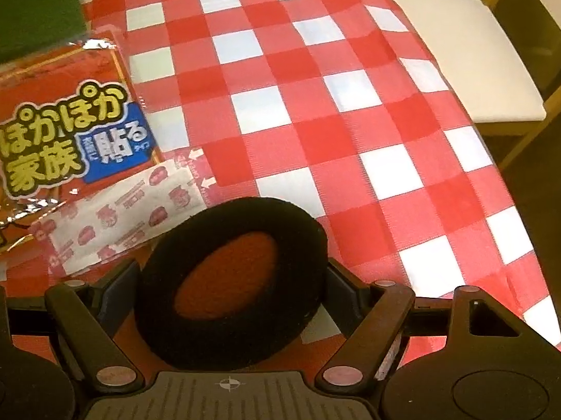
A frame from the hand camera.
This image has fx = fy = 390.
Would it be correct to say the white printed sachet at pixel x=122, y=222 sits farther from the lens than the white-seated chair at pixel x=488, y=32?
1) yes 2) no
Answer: 2
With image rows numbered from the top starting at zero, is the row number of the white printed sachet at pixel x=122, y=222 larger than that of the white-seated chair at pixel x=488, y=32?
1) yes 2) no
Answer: 1
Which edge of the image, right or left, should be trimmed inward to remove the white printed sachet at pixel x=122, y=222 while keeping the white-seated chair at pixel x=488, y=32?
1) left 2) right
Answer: 1
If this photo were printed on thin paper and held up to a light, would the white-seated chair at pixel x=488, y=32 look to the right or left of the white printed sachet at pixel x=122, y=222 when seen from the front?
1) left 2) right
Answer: 2
